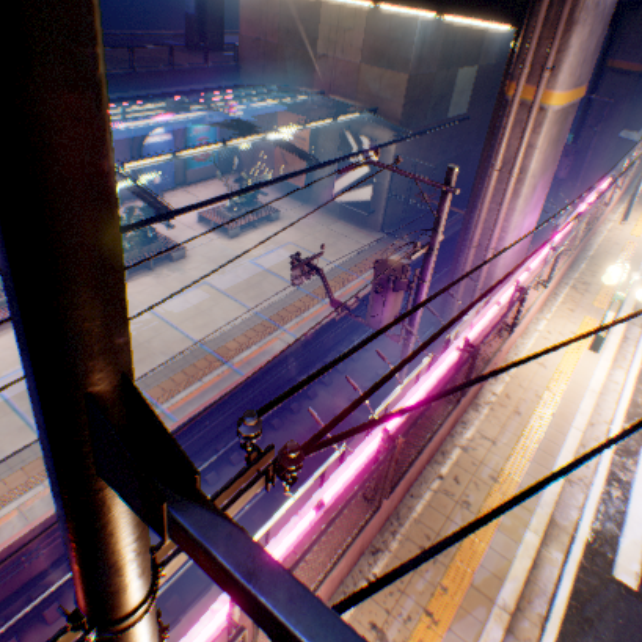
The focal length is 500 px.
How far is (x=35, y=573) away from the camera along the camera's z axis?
14.2 meters

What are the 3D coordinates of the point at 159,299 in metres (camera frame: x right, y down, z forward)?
(-6.94, -1.09, 21.93)

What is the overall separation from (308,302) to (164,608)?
12630 mm

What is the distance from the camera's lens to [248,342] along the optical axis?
20.3 metres

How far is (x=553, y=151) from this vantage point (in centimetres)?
1435

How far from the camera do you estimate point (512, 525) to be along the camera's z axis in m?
8.25

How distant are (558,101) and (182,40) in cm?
4286

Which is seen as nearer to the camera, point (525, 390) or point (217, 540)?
point (217, 540)

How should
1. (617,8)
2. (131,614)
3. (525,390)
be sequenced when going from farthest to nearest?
(617,8) → (525,390) → (131,614)

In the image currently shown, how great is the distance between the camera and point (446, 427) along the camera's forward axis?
902cm

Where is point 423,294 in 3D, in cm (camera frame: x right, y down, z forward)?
(240, -69, 1169)

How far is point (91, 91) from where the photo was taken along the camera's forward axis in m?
0.74

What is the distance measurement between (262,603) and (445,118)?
32.7 meters

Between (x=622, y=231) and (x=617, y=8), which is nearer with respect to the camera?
(x=622, y=231)

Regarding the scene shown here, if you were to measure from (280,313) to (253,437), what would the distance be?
64.7 ft

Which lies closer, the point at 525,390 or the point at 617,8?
the point at 525,390

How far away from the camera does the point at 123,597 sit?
1501 mm

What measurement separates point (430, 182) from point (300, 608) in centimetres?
1011

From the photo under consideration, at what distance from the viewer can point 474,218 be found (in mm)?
15250

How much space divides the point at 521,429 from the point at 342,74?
22.9 metres

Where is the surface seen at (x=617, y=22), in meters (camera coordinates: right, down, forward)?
(14.13, -14.18, 21.77)

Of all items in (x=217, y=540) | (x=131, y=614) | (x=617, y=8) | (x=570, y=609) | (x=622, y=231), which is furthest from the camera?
(x=617, y=8)

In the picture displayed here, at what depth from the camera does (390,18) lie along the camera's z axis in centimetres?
2326
